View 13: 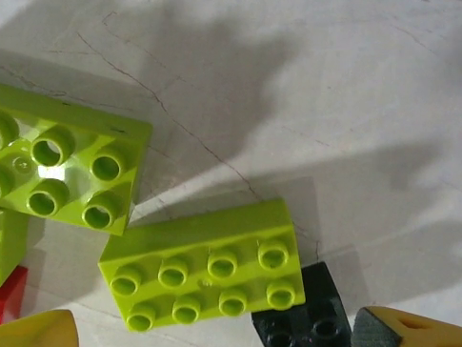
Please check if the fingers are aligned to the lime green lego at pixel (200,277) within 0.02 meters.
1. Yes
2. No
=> 1
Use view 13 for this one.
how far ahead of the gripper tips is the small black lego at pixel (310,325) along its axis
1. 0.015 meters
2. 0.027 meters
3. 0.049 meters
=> 2
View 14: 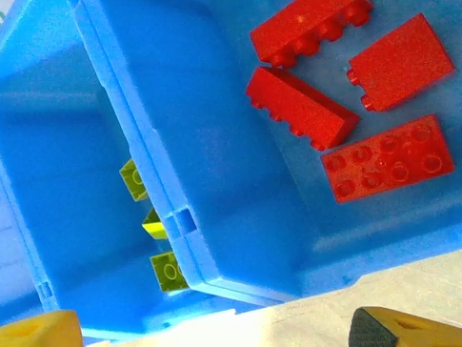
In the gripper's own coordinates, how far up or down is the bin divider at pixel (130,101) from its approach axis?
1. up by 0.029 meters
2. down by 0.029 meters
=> 1
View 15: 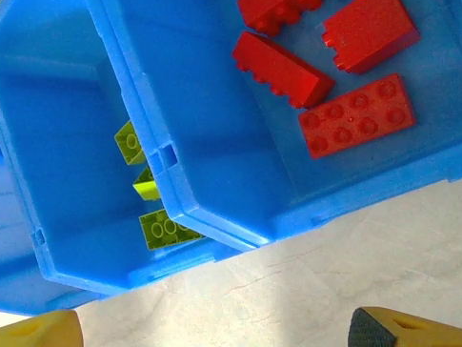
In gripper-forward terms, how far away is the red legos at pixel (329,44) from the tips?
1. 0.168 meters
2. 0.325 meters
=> 1
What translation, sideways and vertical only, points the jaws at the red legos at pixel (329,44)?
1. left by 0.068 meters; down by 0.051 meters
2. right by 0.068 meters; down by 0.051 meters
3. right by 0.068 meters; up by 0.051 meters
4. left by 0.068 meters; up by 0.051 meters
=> 3
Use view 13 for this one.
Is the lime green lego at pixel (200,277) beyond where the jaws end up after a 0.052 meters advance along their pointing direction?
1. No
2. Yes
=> 1
